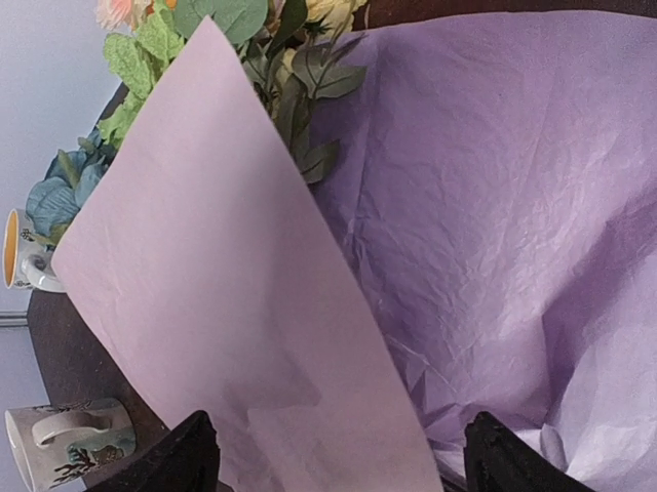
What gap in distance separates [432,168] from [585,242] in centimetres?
9.8

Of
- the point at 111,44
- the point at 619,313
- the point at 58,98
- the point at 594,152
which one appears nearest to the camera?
the point at 619,313

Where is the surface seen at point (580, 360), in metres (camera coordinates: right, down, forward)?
(0.112, 0.048, 0.127)

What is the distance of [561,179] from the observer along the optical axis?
6.31 inches

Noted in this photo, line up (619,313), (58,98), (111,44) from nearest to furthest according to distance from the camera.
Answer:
(619,313)
(111,44)
(58,98)

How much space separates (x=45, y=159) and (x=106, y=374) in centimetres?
36.0

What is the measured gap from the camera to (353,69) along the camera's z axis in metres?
0.215

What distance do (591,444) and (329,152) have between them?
0.728ft

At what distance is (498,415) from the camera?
6.23 inches

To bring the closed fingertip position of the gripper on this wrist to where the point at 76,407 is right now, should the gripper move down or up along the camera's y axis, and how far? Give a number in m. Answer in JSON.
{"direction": "down", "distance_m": 0.109}

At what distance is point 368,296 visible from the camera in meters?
0.208

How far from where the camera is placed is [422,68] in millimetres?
199

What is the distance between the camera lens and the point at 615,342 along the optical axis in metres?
0.118

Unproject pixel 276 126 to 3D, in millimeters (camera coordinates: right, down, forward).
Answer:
(-38, -81, 202)

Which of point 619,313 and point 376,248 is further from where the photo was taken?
point 376,248

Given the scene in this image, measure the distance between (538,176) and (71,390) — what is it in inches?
24.90

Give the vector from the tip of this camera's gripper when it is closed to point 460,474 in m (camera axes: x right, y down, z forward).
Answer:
(0.069, 0.071, 0.068)

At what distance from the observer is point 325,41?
0.218m

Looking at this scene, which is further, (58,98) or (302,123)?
(58,98)

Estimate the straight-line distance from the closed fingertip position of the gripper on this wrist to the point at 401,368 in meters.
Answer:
0.109

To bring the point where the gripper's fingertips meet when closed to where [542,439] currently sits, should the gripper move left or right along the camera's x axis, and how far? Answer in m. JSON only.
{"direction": "right", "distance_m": 0.098}

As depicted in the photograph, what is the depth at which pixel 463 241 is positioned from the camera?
185 millimetres

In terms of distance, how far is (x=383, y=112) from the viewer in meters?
0.211

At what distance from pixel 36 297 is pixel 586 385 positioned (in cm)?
79.4

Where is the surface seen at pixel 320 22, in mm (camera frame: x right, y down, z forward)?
(-12, -166, 206)

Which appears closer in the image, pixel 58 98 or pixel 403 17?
pixel 403 17

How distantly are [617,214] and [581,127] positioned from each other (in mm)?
54
